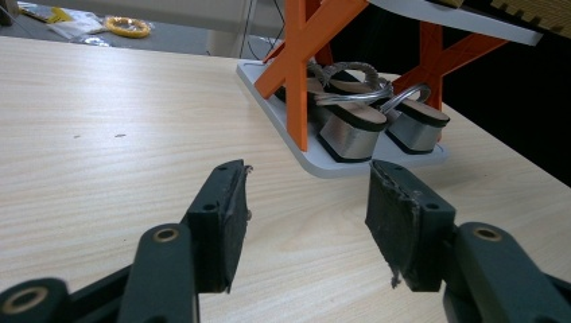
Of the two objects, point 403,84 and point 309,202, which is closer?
point 309,202

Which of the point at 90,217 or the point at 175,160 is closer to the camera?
the point at 90,217

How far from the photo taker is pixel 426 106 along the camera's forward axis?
37.2 cm

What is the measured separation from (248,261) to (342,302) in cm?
7.1

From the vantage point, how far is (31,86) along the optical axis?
0.284m

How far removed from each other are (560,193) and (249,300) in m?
0.509

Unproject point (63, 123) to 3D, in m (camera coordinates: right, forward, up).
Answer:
(-0.197, 0.258, 0.034)

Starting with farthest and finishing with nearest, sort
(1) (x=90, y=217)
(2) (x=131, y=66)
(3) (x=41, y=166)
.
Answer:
(2) (x=131, y=66) → (3) (x=41, y=166) → (1) (x=90, y=217)

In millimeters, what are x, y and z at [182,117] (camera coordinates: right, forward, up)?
(-111, 314, 47)

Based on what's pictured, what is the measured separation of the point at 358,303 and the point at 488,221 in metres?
0.219

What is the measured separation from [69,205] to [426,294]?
10.64 inches

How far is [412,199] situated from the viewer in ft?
0.249

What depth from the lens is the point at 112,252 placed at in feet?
0.601

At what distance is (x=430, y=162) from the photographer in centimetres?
38.5

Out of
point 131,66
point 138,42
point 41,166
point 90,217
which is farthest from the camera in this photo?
point 138,42

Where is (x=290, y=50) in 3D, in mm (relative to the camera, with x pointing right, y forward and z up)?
(5, 313, 119)

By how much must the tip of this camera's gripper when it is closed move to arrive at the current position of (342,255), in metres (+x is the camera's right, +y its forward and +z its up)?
(0.036, 0.120, -0.067)

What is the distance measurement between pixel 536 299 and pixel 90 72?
1.345 feet

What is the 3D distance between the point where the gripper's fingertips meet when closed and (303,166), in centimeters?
19.3

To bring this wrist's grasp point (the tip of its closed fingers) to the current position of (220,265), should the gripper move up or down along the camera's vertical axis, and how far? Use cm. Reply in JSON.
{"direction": "down", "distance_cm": 1.9}

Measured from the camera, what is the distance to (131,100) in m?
0.313

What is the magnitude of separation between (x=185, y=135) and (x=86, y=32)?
6.464ft

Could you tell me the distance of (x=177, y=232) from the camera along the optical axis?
0.228 feet

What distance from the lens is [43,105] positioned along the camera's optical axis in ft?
0.881

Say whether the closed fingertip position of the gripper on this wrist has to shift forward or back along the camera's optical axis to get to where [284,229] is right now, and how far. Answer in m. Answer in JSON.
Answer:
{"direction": "forward", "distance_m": 0.123}

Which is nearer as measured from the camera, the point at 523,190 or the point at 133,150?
the point at 133,150

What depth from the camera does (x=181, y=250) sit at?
0.063 m
